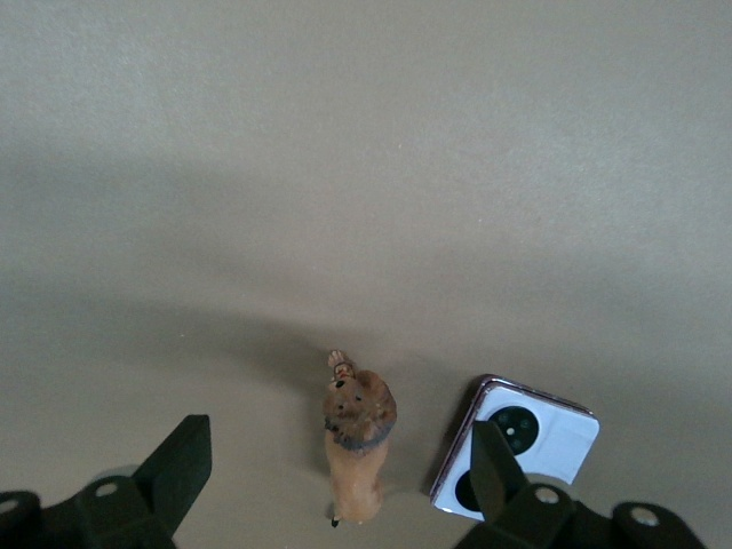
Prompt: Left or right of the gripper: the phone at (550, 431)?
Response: The phone at (550, 431)? right.

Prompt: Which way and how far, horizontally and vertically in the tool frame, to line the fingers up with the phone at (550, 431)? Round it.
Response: Go 10 cm to the right and 2 cm down.

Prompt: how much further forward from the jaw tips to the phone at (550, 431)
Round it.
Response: Roughly 6 cm ahead of the tips.

